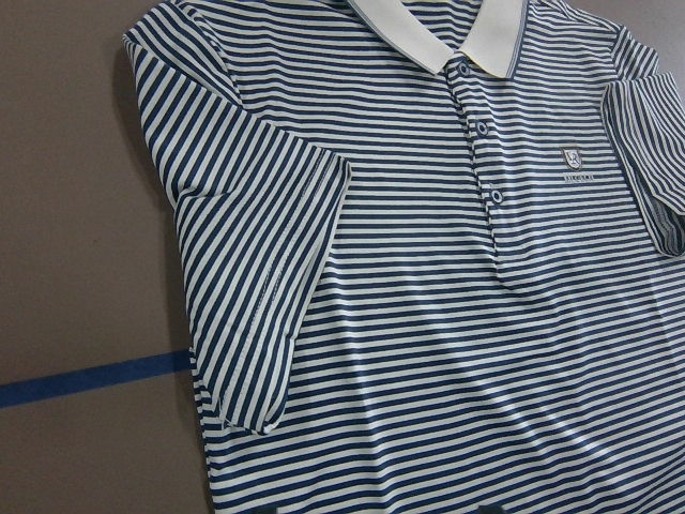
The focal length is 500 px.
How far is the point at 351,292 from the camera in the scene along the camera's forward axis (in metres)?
0.288

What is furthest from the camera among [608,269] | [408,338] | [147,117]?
[608,269]

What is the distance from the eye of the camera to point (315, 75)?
32.0 cm

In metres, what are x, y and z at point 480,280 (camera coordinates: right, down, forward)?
(0.090, 0.013, 0.328)

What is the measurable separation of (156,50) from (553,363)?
312 millimetres

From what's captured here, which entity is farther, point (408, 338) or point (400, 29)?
point (400, 29)

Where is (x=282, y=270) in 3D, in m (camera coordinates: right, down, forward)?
(-0.033, 0.006, 0.270)

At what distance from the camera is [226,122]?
28.3 cm

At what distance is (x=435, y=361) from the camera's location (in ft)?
0.980

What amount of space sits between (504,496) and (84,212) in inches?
11.08

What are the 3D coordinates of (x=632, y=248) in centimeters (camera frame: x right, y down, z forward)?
(22.9, -0.9, 39.3)

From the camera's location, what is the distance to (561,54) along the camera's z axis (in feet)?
1.395

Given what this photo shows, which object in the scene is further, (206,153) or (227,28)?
(227,28)

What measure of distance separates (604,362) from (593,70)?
0.835 ft

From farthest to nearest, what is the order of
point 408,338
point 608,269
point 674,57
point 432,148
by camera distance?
1. point 674,57
2. point 608,269
3. point 432,148
4. point 408,338

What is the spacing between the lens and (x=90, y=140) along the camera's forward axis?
25.9 centimetres

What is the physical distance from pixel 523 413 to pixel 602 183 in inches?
8.05

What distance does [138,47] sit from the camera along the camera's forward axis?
0.883ft

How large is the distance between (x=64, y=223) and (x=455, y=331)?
0.225 metres

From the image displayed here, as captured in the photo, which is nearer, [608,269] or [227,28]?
[227,28]

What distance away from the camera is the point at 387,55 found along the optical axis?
0.345 metres

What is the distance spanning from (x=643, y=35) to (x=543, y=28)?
0.455 ft

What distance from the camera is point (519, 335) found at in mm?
328
